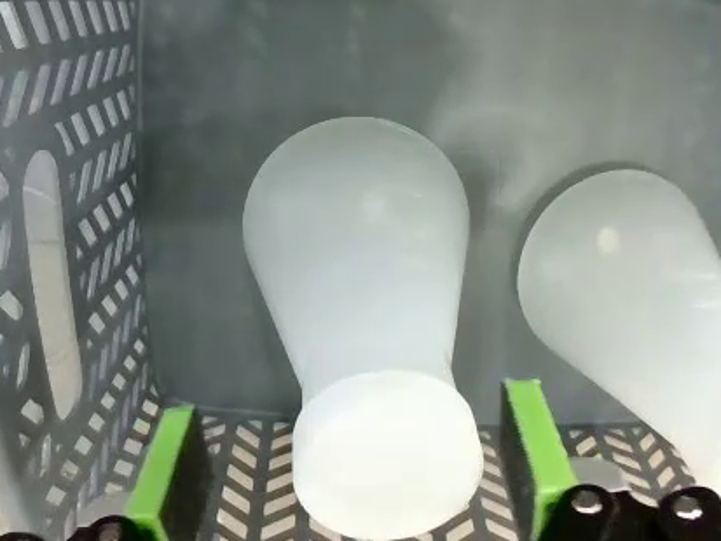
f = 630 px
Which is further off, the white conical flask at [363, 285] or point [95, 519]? Probably the white conical flask at [363, 285].
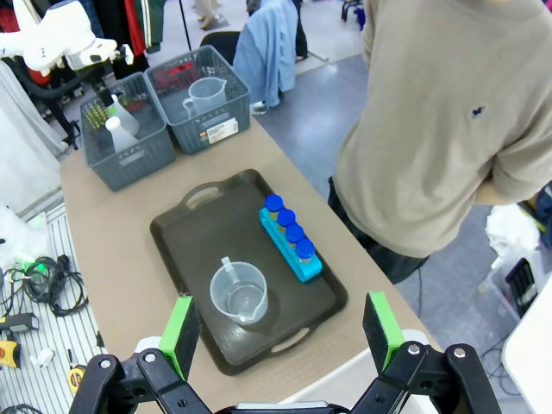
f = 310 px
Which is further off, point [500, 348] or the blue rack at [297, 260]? Probably point [500, 348].
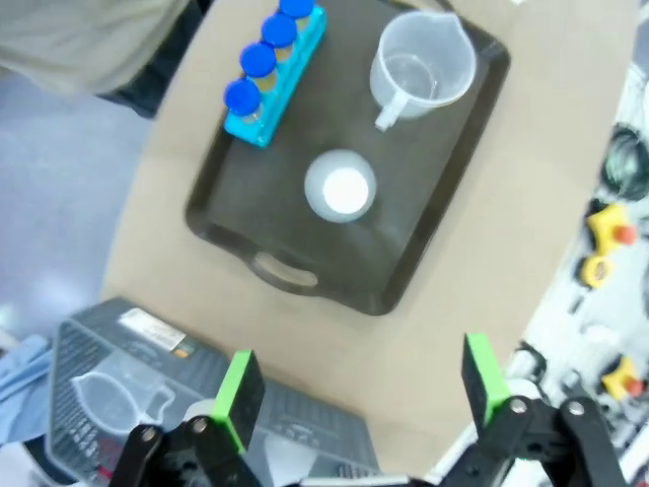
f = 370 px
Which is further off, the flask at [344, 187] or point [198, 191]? Probably point [198, 191].
